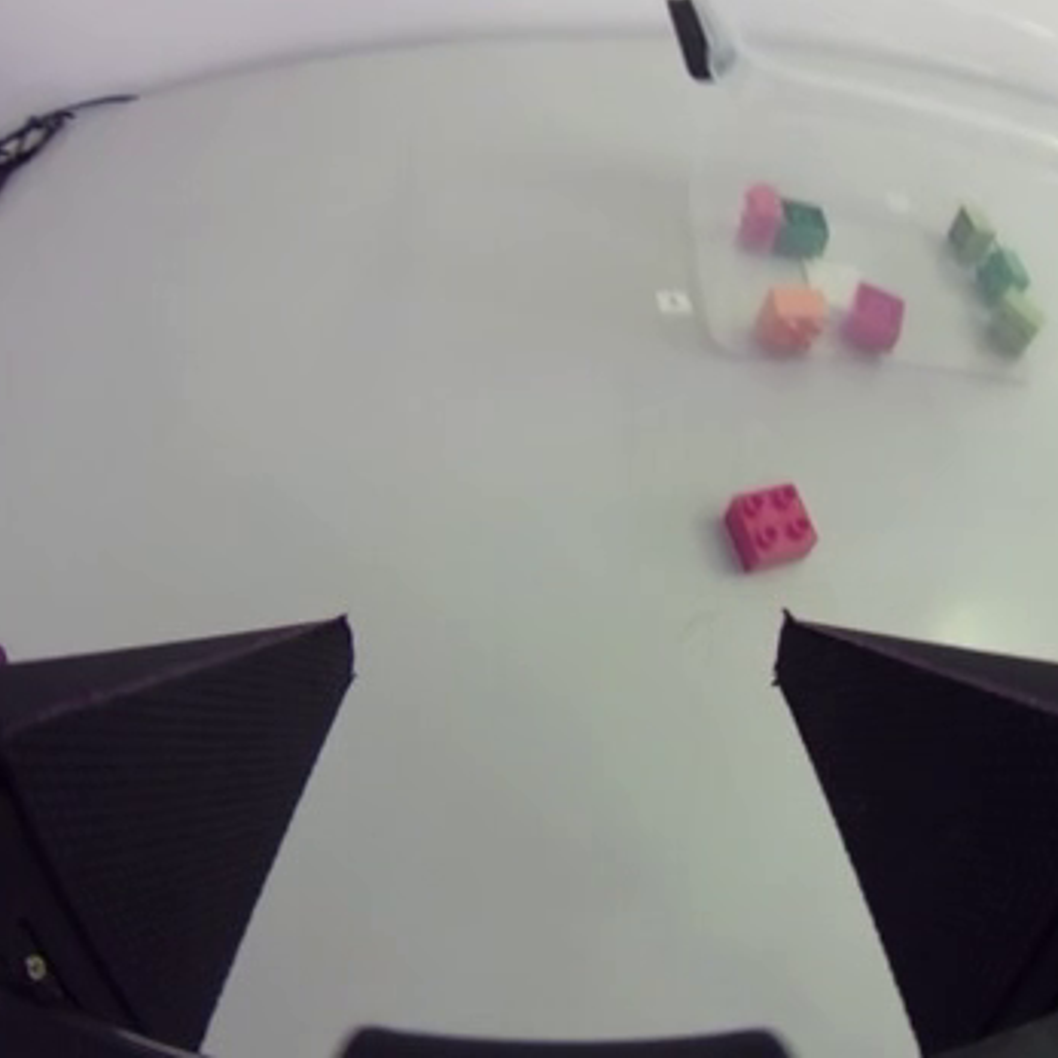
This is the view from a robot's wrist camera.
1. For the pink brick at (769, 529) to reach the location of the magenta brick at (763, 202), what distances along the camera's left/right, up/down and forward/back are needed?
4 mm left, 141 mm up, 17 mm back
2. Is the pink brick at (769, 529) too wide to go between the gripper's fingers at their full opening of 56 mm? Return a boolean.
false
